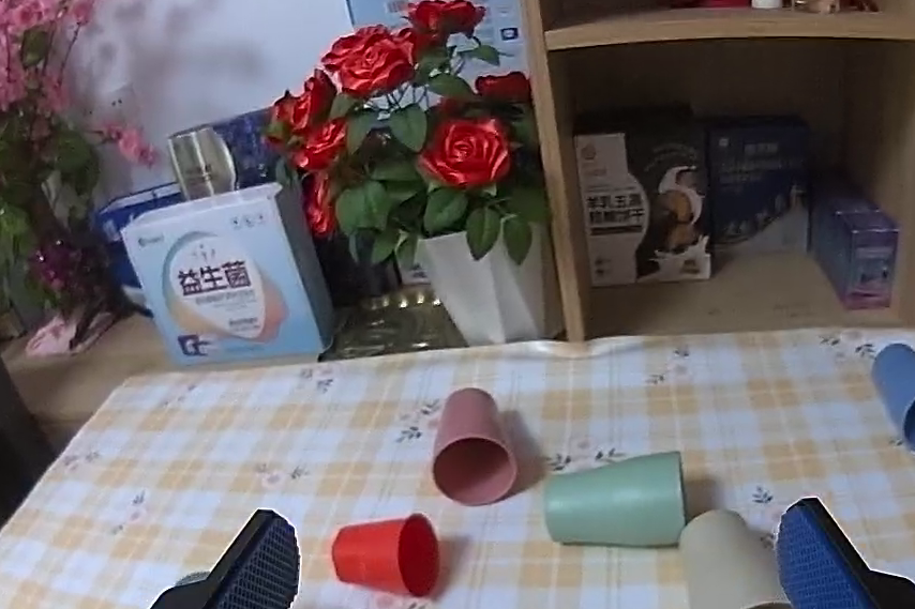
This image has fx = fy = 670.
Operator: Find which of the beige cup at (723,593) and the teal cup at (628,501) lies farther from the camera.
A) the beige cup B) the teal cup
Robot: B
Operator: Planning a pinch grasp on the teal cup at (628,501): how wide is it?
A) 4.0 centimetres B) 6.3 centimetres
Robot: B
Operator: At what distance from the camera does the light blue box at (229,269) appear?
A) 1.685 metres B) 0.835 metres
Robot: B
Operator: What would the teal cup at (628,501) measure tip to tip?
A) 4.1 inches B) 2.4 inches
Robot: A
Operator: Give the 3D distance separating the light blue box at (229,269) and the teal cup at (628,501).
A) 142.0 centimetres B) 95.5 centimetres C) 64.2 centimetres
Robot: C
